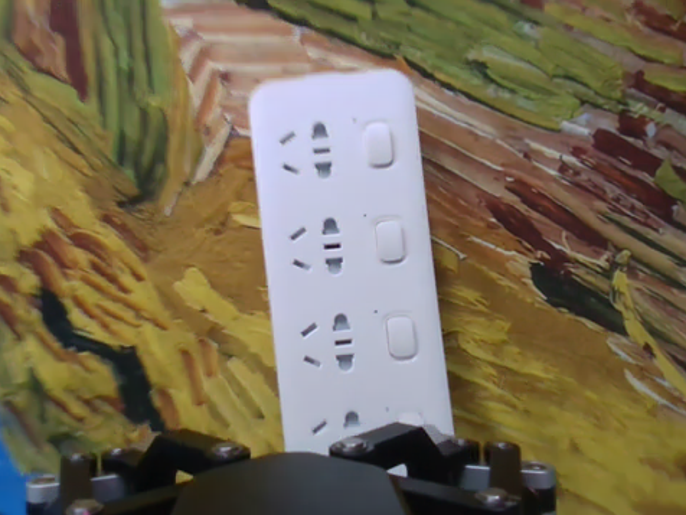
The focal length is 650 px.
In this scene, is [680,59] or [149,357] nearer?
[149,357]

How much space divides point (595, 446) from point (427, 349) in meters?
0.102

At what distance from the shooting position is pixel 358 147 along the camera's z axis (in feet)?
0.922

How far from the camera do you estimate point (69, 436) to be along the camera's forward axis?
29.8 cm

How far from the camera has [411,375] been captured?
0.925ft

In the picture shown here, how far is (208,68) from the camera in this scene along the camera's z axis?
1.000ft

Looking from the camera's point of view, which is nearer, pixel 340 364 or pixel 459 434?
pixel 340 364

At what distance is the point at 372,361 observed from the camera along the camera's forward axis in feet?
0.919

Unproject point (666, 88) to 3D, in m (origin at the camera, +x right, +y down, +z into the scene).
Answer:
(0.155, -0.081, 0.324)

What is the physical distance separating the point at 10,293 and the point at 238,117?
13.5cm

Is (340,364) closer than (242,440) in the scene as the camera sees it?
Yes

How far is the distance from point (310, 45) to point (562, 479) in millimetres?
237

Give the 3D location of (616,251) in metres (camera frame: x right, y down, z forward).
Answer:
(0.129, -0.003, 0.321)

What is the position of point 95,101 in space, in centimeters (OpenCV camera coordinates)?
(-11.6, -7.3, 30.0)

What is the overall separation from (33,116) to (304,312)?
15.8 cm

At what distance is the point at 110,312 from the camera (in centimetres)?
30.0

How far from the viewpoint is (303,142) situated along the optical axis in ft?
0.918

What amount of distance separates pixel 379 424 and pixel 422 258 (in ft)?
0.239

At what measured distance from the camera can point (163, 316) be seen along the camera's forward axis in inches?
11.88

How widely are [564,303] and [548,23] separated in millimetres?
134

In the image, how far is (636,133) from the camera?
1.063ft
